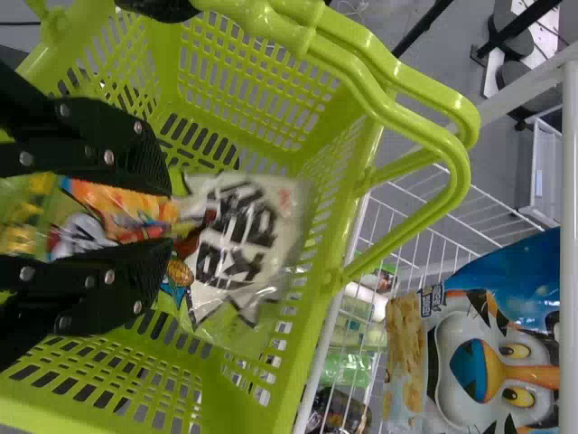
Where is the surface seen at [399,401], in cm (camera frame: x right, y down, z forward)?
(11.7, 20.6, 38.9)

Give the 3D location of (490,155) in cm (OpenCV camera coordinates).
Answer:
(95.6, -29.0, 170.8)

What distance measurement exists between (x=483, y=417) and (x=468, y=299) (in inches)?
4.26

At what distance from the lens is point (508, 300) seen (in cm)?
33.7

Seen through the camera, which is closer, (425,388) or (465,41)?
(425,388)

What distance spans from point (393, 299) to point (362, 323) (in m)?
0.221

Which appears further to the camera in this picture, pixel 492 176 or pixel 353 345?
pixel 492 176

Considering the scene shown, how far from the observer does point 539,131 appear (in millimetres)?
1747

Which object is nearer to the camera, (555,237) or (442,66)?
(555,237)

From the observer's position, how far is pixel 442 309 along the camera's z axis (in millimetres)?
383

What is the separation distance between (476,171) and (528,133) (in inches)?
19.36

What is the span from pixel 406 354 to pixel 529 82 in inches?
11.62

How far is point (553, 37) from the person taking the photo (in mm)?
2211

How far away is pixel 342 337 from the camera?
0.649 meters

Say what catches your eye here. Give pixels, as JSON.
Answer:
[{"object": "white-and-orange snack bag", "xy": [239, 245]}]

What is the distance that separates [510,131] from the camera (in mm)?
1809

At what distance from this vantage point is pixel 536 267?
33.1cm

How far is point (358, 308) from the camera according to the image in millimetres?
658
